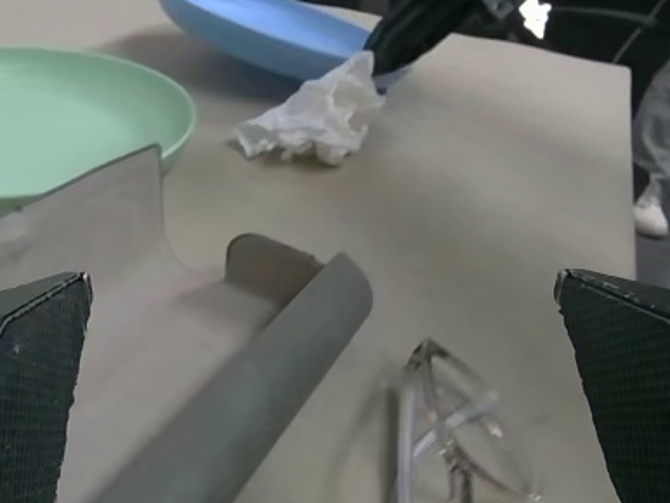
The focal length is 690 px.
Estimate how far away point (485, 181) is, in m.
0.375
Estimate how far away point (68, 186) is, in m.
0.205
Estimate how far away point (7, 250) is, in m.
0.190
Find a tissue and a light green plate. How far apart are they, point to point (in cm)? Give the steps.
Tissue: pixel (321, 122), depth ≈ 35.8 cm
Light green plate: pixel (6, 117), depth ≈ 35.3 cm
Offset in the image plane ≈ 16.3 cm
Depth offset = 35.8 - 35.3 = 0.5 cm
Straight-line distance = sqrt(offset in the image plane^2 + depth offset^2) = sqrt(16.3^2 + 0.5^2) = 16.3 cm
